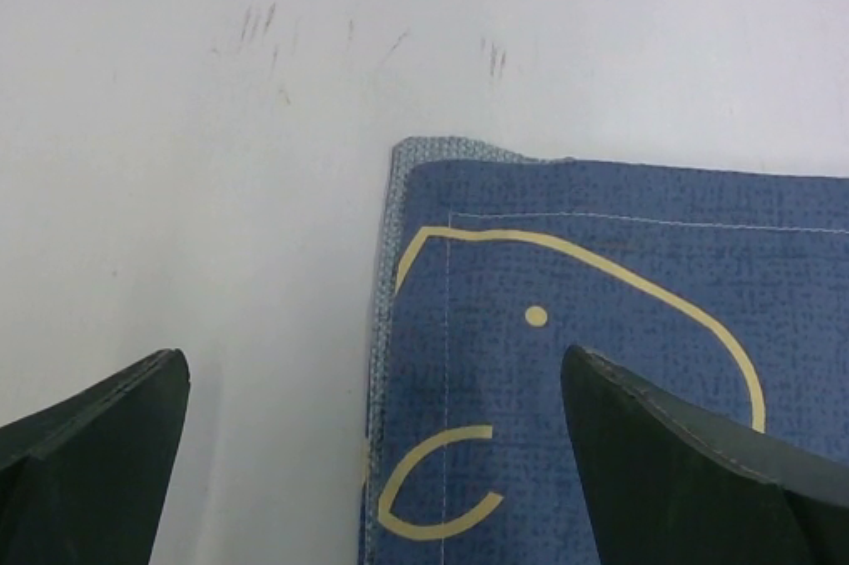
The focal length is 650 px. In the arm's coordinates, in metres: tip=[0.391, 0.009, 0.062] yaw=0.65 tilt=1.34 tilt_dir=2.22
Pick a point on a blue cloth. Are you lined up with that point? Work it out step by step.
Blue cloth: at (783, 257)
Spot straight below the gripper: (372, 415)
Offset right in the image: about 0.127 m
Offset up in the image: about 0.048 m
Image right, in the arm's axes = (cos(yaw), sin(yaw)) = (cos(0.65), sin(0.65)) = (0.796, 0.605)
Image up, in the arm's axes = (-sin(yaw), cos(yaw)) = (-0.605, 0.796)
Move = offset right * image right + offset up * image up = 0.127 * (0.796, 0.605) + 0.048 * (-0.605, 0.796) = (0.072, 0.115) m
Target = tip + move = (0.391, 0.009) + (0.072, 0.115) = (0.463, 0.124) m
Distance to move = sqrt(0.072^2 + 0.115^2) = 0.136 m
Lined up (within 0.02 m)? 0.136 >= 0.02, so no
